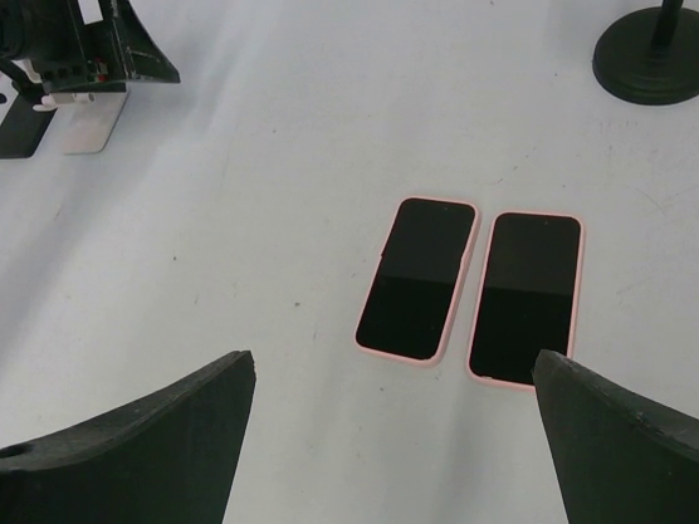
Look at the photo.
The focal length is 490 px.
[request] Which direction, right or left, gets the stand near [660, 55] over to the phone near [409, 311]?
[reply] Left.
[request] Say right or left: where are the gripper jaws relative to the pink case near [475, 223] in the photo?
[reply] Left.
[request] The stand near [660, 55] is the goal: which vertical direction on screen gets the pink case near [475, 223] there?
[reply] Up.
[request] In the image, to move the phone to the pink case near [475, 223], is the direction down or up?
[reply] Up.
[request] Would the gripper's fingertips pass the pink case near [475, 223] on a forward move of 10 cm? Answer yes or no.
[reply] No.
